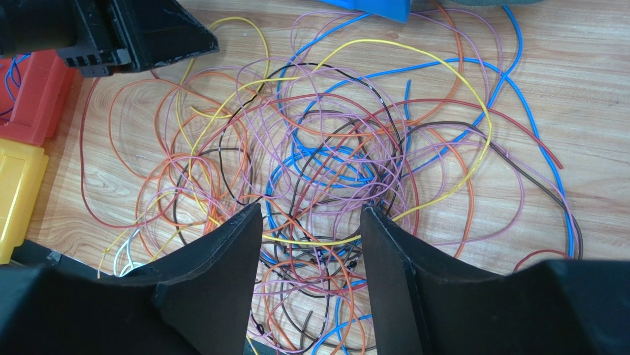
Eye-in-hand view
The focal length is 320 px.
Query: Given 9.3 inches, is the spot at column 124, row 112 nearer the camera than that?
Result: Nope
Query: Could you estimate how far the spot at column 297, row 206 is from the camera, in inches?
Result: 9.7 inches
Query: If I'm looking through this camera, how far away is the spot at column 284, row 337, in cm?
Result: 24.3 centimeters
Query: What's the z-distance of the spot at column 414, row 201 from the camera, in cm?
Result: 22.6 centimeters
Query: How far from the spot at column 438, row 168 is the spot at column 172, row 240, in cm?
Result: 23.3 centimeters
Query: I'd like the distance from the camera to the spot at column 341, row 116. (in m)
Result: 0.251 meters
